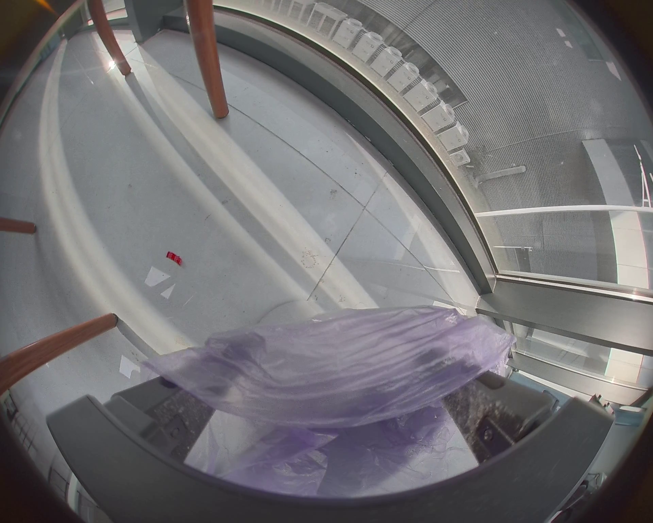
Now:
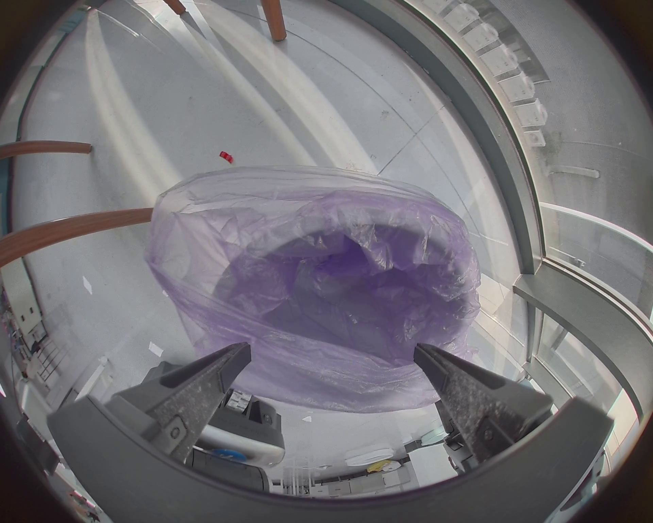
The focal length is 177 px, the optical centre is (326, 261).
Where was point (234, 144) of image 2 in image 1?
[181, 243]
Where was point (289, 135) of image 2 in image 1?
[239, 230]
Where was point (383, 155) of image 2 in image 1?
[337, 236]
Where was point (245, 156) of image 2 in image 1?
[195, 257]
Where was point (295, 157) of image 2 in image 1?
[248, 254]
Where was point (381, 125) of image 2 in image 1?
[331, 206]
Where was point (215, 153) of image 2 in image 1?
[161, 254]
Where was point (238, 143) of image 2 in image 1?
[185, 242]
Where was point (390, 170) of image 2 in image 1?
[345, 250]
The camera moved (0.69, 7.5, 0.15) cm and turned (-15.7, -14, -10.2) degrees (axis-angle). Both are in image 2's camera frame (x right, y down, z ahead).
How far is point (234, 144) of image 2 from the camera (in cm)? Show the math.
Match in image 1: (181, 243)
Lens distortion: too large to triangulate
Depth ≈ 25.5 cm
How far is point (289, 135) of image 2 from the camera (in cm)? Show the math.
Match in image 1: (239, 230)
Lens distortion: too large to triangulate
Depth ≈ 26.1 cm
